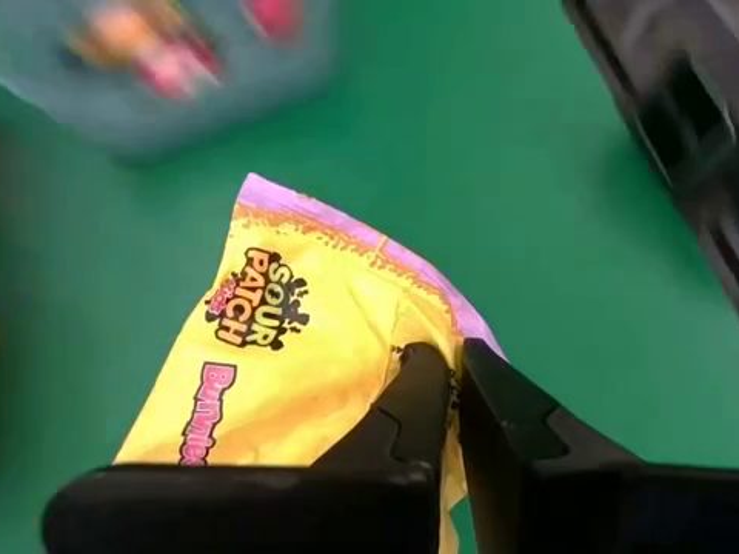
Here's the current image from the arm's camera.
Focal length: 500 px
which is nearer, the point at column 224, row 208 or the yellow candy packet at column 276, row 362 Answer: The yellow candy packet at column 276, row 362
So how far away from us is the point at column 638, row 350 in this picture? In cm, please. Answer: 20.4 centimetres
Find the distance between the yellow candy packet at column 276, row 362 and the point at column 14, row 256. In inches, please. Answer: 8.6 inches
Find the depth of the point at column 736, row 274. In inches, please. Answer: 8.2 inches
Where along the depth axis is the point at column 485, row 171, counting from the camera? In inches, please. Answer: 9.5 inches
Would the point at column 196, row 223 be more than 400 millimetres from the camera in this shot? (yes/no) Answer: No
